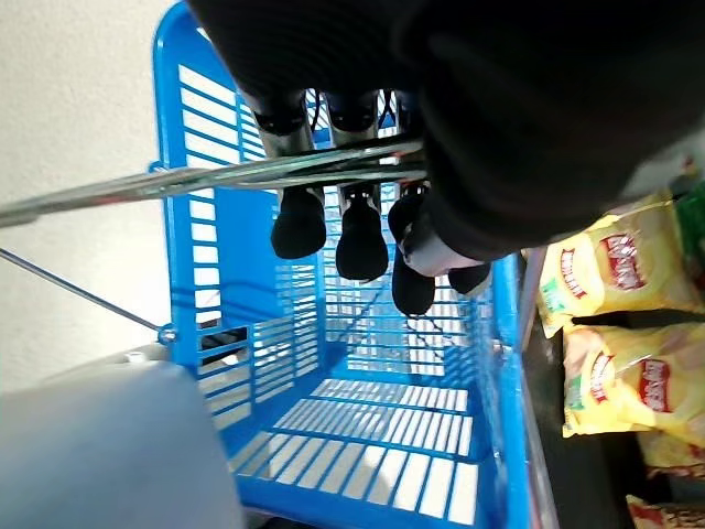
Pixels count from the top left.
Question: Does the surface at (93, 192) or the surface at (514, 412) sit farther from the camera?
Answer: The surface at (514, 412).

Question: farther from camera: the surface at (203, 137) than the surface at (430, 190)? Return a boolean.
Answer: True

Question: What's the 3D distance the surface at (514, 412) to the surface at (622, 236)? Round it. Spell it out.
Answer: Fifty-four centimetres.

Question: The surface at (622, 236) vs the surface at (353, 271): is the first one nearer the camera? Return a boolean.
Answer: False

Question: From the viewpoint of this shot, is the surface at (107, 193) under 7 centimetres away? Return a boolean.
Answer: False

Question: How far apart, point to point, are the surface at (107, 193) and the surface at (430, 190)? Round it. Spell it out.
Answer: Twelve centimetres.

